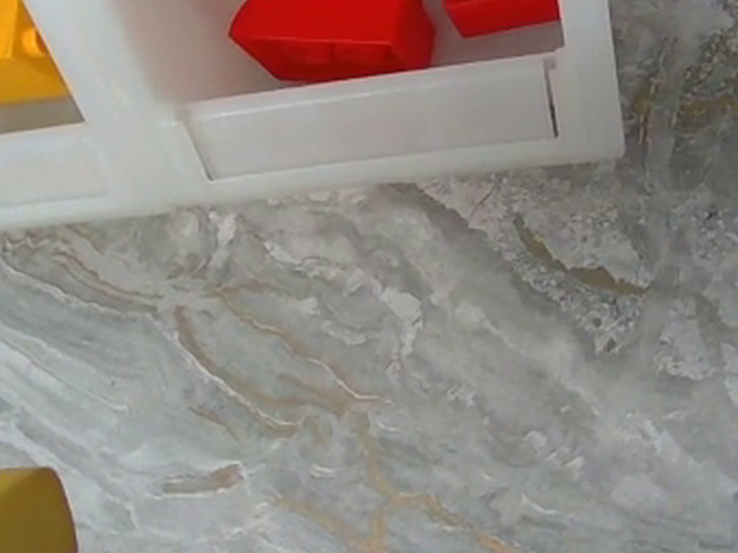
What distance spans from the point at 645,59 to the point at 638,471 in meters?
0.109

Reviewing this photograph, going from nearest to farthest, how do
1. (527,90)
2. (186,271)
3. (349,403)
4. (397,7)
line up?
(527,90)
(397,7)
(349,403)
(186,271)

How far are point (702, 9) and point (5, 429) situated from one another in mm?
239

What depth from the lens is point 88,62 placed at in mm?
206

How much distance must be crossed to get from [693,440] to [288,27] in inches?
5.80

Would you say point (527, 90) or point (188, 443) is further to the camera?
point (188, 443)

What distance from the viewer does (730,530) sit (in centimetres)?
19.9

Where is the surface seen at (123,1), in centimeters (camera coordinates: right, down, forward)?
(-5.7, -6.4, 19.9)

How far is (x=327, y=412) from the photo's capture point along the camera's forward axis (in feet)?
0.789

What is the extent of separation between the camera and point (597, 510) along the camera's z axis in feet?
0.692

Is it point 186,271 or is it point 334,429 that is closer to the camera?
point 334,429

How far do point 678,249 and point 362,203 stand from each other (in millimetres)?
89

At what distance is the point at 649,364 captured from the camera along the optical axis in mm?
211

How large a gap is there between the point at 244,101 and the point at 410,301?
70 mm

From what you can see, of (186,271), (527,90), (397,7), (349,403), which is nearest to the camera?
(527,90)

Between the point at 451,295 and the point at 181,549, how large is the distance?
0.102 metres

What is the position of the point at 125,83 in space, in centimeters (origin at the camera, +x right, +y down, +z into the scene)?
(-5.8, -4.6, 20.8)

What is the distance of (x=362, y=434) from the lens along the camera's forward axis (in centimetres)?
23.6

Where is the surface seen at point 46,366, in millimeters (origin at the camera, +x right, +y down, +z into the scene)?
(-96, 26, 275)

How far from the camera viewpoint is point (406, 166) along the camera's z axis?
20.8 cm

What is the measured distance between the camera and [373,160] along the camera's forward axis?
209mm

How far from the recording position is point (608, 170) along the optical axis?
0.223m
